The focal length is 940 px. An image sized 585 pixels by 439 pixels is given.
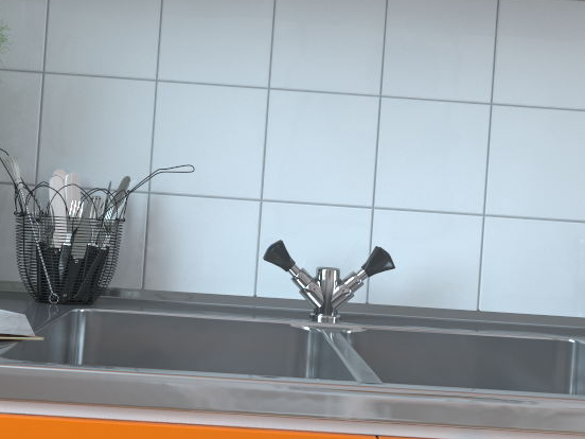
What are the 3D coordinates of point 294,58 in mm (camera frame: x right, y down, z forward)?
(2, -267, 1559)

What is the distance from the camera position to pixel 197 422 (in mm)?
899

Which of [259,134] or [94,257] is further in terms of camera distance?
[259,134]

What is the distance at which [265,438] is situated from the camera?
89 centimetres

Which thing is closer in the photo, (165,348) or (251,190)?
(165,348)

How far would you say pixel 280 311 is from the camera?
1.51 metres

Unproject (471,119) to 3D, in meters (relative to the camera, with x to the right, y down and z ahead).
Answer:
(0.30, -0.17, 1.58)

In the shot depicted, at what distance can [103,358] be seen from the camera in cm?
138

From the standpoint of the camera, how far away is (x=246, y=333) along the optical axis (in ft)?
4.55

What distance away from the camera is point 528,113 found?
1586 millimetres

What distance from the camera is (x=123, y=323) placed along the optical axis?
1.38 metres

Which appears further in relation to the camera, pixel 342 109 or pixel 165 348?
pixel 342 109

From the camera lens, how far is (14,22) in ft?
5.02

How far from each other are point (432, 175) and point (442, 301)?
0.21m

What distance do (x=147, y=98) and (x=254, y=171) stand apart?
21cm

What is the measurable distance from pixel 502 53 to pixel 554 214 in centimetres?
28

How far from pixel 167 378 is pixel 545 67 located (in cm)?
97

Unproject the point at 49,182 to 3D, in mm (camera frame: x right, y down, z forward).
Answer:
(-401, -60, 1536)

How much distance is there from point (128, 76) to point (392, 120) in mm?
445

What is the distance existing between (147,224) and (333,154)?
329 mm

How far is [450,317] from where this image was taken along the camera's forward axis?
157 cm
